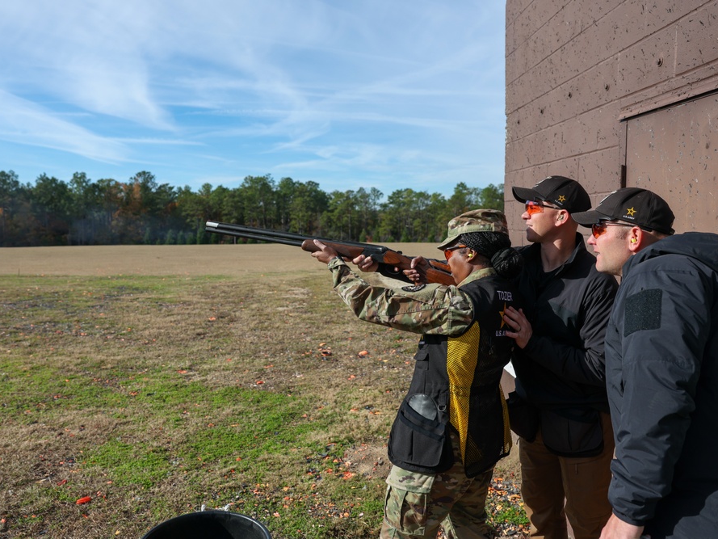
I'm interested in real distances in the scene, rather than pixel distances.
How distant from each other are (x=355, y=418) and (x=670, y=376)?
15.9 feet

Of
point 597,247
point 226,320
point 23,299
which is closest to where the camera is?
point 597,247

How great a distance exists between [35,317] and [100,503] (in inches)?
368

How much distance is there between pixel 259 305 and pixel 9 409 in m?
8.30

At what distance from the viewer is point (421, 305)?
2487 mm

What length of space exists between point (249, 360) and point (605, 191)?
6414 millimetres

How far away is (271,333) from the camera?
10792 mm

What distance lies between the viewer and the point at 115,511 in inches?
156

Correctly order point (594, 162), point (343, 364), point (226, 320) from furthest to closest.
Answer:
point (226, 320) > point (343, 364) > point (594, 162)

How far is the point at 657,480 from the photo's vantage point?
1.56 m

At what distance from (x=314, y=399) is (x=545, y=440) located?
4.27 m

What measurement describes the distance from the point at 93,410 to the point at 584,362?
566 centimetres

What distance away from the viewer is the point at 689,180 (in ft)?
9.69

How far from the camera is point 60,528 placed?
372cm

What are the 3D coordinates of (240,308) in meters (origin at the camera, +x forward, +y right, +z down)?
(13.68, -3.12, 1.02)

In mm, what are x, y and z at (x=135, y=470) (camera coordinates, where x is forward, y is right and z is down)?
(4641, -2005, 1802)

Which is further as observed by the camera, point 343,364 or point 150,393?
point 343,364

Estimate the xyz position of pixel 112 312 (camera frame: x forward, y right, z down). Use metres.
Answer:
(12.77, -6.08, 1.06)

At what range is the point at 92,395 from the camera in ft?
22.1

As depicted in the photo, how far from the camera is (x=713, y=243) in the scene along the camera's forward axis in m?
1.68

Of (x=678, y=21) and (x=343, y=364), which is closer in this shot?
(x=678, y=21)

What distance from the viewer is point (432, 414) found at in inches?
98.6

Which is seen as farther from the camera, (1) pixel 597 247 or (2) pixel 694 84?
(2) pixel 694 84
